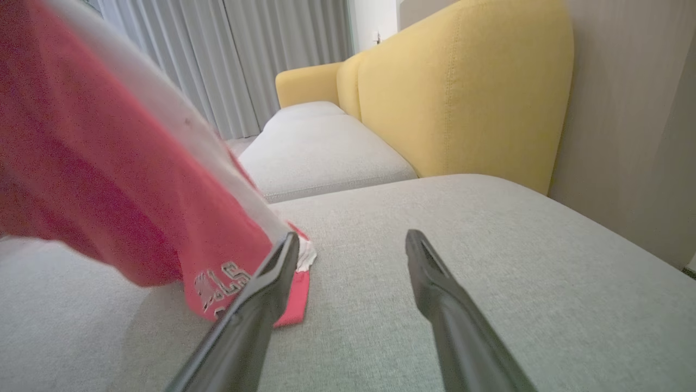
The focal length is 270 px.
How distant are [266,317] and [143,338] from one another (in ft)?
0.741

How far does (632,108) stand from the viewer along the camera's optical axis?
0.462m

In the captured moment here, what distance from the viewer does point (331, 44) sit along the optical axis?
10.892 ft

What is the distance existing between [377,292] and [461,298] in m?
0.178

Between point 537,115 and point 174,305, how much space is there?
2.389 ft

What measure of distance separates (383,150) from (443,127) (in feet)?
0.691

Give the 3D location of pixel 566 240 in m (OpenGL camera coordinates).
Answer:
(0.239, -0.026, -0.287)

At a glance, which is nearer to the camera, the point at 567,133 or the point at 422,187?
the point at 422,187

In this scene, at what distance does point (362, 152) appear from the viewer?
0.759 m

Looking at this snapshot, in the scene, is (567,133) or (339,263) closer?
(339,263)

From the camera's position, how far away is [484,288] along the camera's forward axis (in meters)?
0.237

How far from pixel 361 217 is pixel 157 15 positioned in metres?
4.085

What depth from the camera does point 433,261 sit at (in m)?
0.090

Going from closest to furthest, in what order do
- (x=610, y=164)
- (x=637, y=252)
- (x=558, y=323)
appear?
(x=558, y=323) → (x=637, y=252) → (x=610, y=164)

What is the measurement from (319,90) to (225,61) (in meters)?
1.490

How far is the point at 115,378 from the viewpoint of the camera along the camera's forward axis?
0.646 ft

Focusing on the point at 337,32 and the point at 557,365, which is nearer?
the point at 557,365

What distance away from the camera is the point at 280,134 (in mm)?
1124

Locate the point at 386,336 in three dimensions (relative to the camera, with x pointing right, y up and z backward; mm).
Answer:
(29, -93, -207)

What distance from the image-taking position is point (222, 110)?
345.5 centimetres

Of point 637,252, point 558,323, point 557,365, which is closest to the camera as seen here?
point 557,365

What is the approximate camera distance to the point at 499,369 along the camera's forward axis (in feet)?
0.183

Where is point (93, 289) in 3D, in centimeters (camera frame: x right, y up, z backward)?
(-29.2, -8.2, -29.6)
